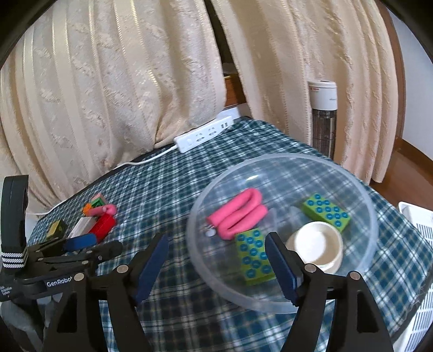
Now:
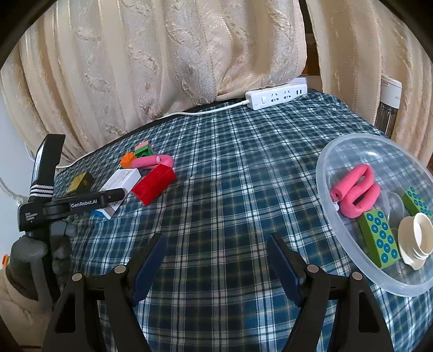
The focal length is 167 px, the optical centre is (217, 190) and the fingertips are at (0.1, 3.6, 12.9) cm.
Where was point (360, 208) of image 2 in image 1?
[233, 231]
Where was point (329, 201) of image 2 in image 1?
[199, 231]
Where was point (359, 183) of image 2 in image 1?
[242, 208]
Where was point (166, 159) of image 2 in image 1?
[110, 208]
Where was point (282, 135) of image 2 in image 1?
[193, 175]
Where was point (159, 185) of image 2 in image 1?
[102, 230]
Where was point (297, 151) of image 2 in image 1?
[199, 188]
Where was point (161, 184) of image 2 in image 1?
[104, 229]
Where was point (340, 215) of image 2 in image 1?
[216, 239]
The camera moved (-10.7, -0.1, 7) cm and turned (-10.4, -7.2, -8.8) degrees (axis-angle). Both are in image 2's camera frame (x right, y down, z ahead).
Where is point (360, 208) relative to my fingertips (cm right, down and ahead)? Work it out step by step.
In image 1: (233, 231)
Lens distortion: too large to triangulate
Estimated depth ~ 12.1 cm
Right of the camera ~ 14.3 cm
Down from the camera ~ 1.8 cm
Offset = (right, down, depth) - fingertips = (14.3, 1.8, 12.1) - (0.1, 3.6, 12.9) = (14.2, -1.8, -0.8) cm
Would the fingertips close on that exact spot? no
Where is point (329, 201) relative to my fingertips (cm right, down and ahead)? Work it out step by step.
In image 1: (199, 231)
Lens distortion: too large to triangulate
Estimated depth ~ 12.0 cm
Right of the camera ~ 9.6 cm
Down from the camera ~ 0.9 cm
Offset = (right, down, depth) - fingertips = (9.6, 0.9, 12.0) - (0.1, 3.6, 12.9) = (9.5, -2.7, -0.9) cm
Would the fingertips close on that exact spot? no
